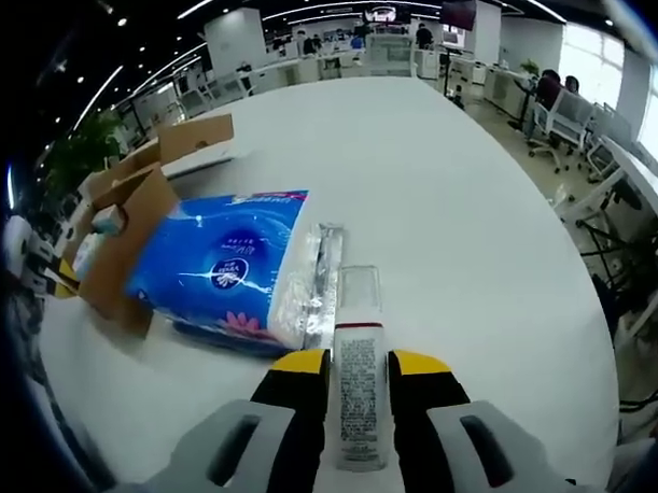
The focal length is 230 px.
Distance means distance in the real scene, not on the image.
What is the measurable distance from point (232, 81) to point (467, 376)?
329.7cm

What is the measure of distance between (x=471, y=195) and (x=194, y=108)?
11.734 feet

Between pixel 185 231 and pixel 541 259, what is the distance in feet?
0.993

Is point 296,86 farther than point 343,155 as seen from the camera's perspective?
Yes

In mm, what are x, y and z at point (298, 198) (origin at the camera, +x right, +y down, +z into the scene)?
(-20, -31, 145)

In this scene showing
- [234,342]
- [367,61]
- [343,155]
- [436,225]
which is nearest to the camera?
[234,342]

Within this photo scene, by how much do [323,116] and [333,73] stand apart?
11.960 feet

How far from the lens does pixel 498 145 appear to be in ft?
0.901

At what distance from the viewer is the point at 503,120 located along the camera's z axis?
225.4 centimetres

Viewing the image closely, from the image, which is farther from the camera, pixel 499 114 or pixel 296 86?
pixel 499 114

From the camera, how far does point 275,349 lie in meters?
0.135

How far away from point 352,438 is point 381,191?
0.218 metres

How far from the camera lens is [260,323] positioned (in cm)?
9.9

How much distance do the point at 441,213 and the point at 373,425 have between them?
0.188 m

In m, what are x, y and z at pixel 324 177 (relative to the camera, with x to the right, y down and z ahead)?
(-0.006, -0.082, 0.261)

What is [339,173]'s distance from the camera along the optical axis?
26.0 centimetres

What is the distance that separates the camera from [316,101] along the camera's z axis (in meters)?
0.494

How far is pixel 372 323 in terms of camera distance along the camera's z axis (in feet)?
0.339

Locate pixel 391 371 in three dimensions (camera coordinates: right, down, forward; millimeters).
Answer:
(26, 55, 86)

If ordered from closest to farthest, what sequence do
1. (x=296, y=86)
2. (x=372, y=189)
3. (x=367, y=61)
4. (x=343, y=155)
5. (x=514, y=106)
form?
1. (x=372, y=189)
2. (x=343, y=155)
3. (x=296, y=86)
4. (x=367, y=61)
5. (x=514, y=106)

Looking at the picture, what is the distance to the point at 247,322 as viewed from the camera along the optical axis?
100mm

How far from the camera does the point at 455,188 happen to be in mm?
218

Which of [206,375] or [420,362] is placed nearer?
[420,362]
